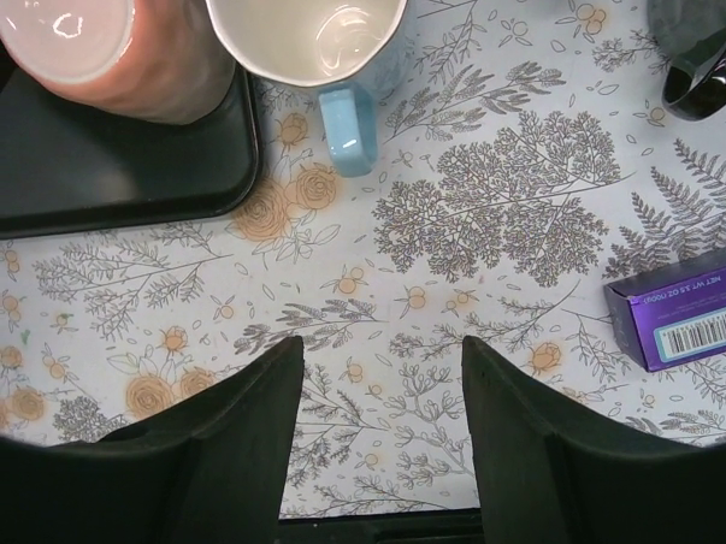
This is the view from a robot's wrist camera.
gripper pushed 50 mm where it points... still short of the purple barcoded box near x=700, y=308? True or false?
True.
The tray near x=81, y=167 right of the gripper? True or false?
False.
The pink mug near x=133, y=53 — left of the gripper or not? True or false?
True.
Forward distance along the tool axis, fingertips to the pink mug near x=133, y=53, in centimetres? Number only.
13.8
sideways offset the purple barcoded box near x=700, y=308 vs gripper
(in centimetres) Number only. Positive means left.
-17.1
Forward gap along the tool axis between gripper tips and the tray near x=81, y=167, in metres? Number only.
0.187
